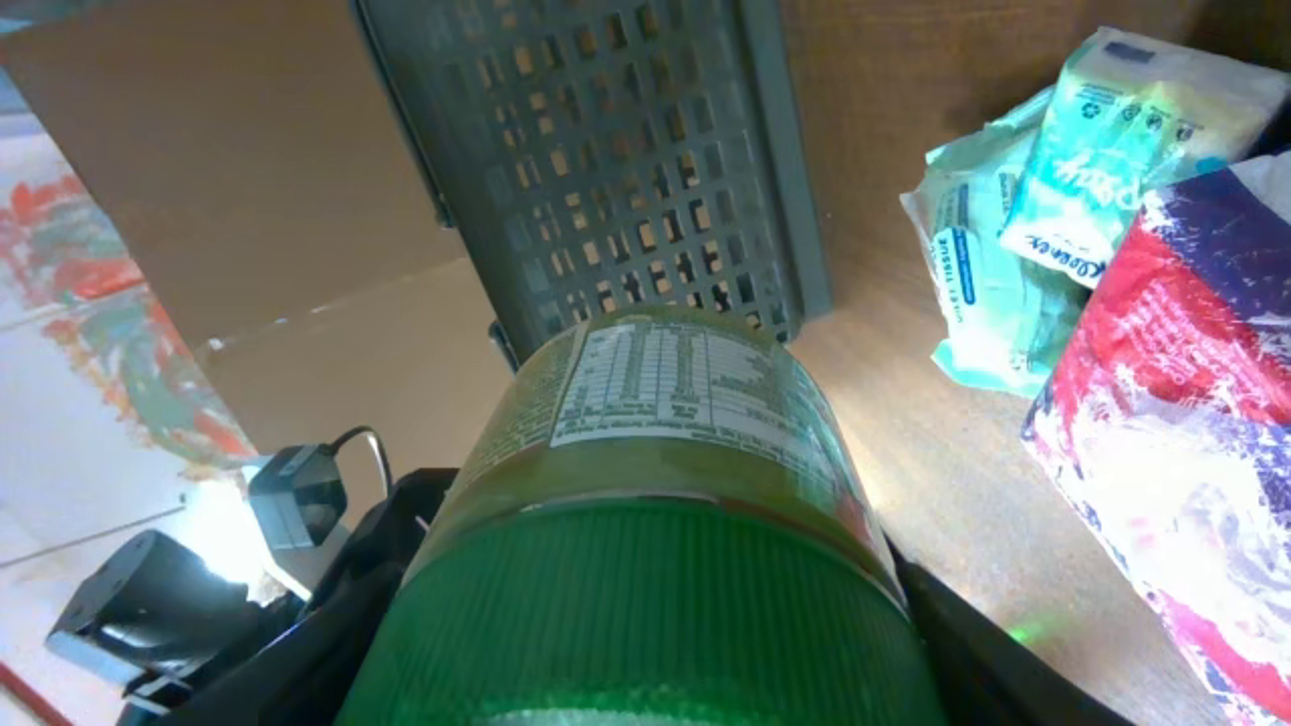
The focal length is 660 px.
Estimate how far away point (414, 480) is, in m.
0.403
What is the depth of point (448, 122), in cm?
44.4
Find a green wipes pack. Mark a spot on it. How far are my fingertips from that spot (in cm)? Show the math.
Where the fingertips would meet: at (638, 600), depth ≈ 9.5 cm
Green wipes pack: at (1011, 301), depth ≈ 25.9 cm
Ahead = object depth − fingertip depth = 25.9 − 9.5 = 16.4 cm
Right of the fingertips ≈ 14.8 cm
Down from the fingertips ≈ -5.8 cm
Distance = √(ahead² + right² + down²) = √(16.4² + 14.8² + (-5.8)²) = 22.8 cm
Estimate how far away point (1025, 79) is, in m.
0.262
